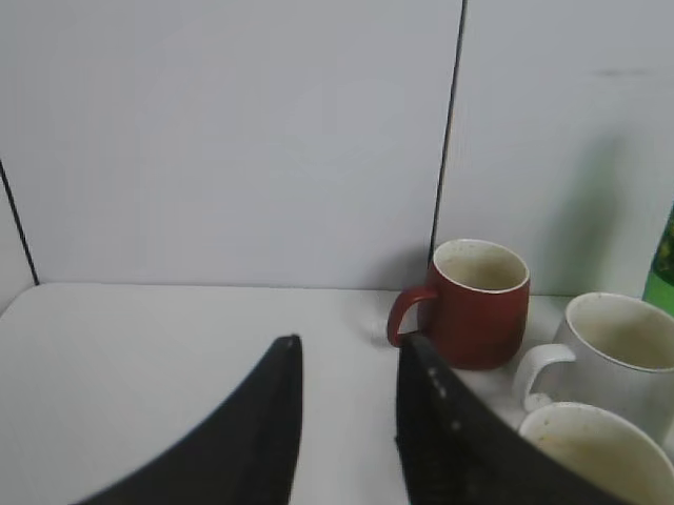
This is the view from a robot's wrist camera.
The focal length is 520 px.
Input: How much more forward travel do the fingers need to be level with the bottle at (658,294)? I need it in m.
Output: 0.267 m
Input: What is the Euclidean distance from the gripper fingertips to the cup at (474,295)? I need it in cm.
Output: 30.0 cm
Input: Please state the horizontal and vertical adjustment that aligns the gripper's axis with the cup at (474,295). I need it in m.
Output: 0.102 m to the right; 0.112 m down
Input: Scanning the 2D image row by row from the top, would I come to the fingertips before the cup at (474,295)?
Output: no
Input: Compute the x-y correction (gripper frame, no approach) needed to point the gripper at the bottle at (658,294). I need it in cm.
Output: 24.6 cm to the right; 11.4 cm down
